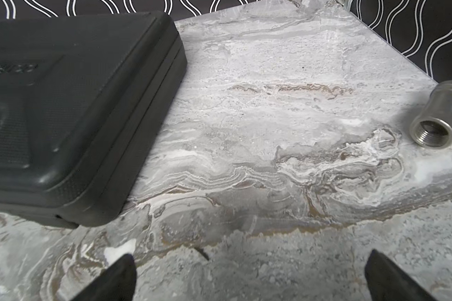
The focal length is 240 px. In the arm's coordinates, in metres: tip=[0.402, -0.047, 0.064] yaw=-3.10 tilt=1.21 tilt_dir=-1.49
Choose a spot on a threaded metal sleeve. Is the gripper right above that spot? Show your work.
Threaded metal sleeve: at (437, 114)
Spot straight below the gripper: (265, 298)
Gap right in the picture ≈ 0.125 m
Gap up in the picture ≈ 0.095 m
Picture right, in the arm's axes = (cos(yaw), sin(yaw)) = (cos(-3.10), sin(-3.10)) = (-0.999, -0.042)
Picture up, in the arm's axes = (-sin(yaw), cos(yaw)) = (0.042, -0.999)
Move = gap right × picture right + gap up × picture up = 0.125 × (-0.999, -0.042) + 0.095 × (0.042, -0.999) = (-0.121, -0.100) m
Goal = tip + move = (0.402, -0.047) + (-0.121, -0.100) = (0.281, -0.147) m
Distance to move = √((-0.121)² + (-0.100)²) = 0.157 m
Lined up (within 0.02 m)? 0.157 ≥ 0.02, so no
